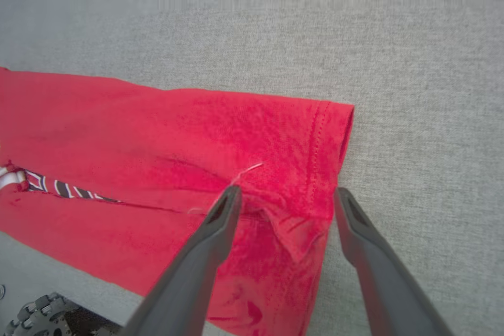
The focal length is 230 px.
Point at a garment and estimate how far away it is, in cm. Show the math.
Pixel: (164, 143)
Opposite edges: (140, 294), (163, 90)
Span in pixels = √((163 - 140)² + (294 - 90)²) = 205 px
Physical span ≈ 14.0 cm
Depth = focal length · physical span / span in pixels = 230 · 14.0 / 205 = 15.7 cm
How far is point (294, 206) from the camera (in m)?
0.13
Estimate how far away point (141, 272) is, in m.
0.16
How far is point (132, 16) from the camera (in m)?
0.21
